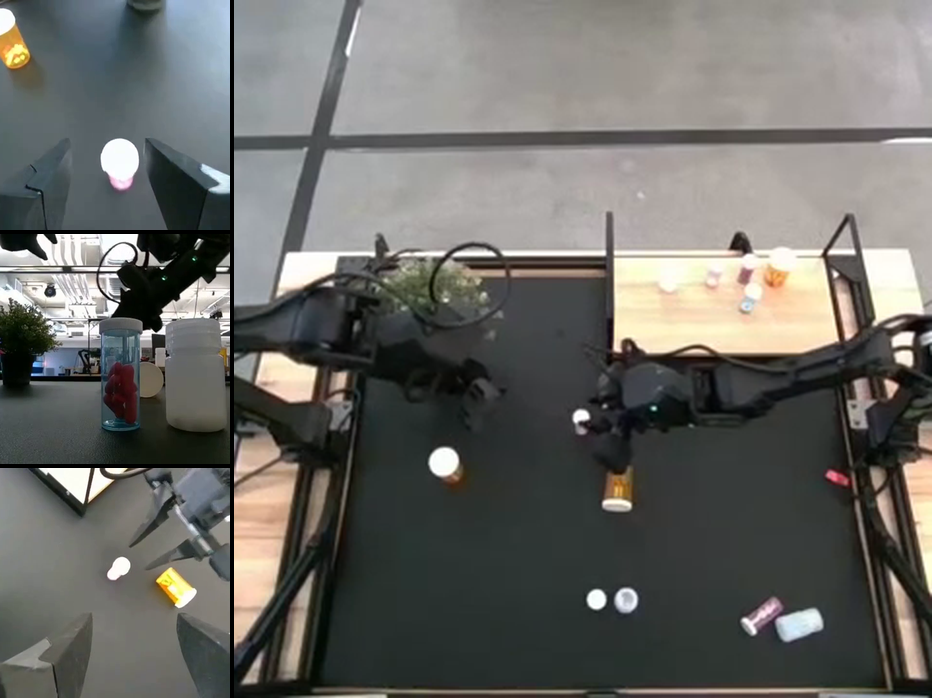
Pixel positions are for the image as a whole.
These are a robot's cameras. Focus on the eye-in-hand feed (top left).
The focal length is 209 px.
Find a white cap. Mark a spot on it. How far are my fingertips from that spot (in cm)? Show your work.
Where the fingertips would meet: at (113, 149), depth ≈ 10.9 cm
White cap: at (118, 161), depth ≈ 14.7 cm
Ahead = object depth - fingertip depth = 14.7 - 10.9 = 3.8 cm
Right of the fingertips ≈ 0.7 cm
Down from the fingertips ≈ 1.5 cm
Total distance = √(ahead² + right² + down²) = √(3.8² + 0.7² + 1.5²) = 4.1 cm
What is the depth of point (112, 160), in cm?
14.9
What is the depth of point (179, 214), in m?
0.07
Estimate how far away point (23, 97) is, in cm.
27.3
